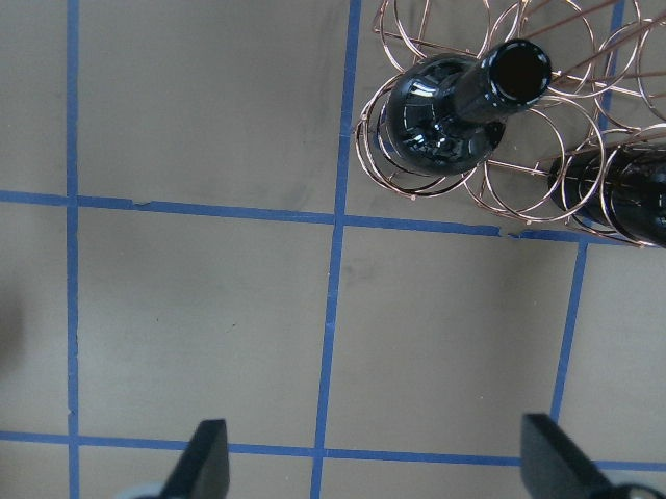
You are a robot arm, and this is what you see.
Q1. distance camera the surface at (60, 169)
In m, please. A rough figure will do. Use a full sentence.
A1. The surface at (60, 169) is at a depth of 0.43 metres.

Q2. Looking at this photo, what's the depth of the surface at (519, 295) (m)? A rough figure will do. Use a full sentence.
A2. In this image, the depth of the surface at (519, 295) is roughly 0.47 metres.

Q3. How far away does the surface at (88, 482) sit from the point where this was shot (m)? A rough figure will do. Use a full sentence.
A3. The surface at (88, 482) sits 0.49 metres from the camera.

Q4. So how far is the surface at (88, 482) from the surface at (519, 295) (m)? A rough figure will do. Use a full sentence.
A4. In the real scene, the surface at (88, 482) and the surface at (519, 295) are separated by 0.47 metres, point to point.

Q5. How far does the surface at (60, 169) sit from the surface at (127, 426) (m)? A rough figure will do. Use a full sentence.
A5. The 3D distance between the surface at (127, 426) and the surface at (60, 169) comes to 0.26 metres.

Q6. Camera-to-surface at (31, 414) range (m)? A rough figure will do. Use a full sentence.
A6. In camera coordinates, the surface at (31, 414) has a depth of 0.47 metres.

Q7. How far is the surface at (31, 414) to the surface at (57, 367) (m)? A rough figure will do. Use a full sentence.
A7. From the surface at (31, 414) to the surface at (57, 367) it is 0.06 metres.

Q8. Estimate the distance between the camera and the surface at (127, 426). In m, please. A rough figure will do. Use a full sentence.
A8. The camera is separated from the surface at (127, 426) by 0.48 metres.

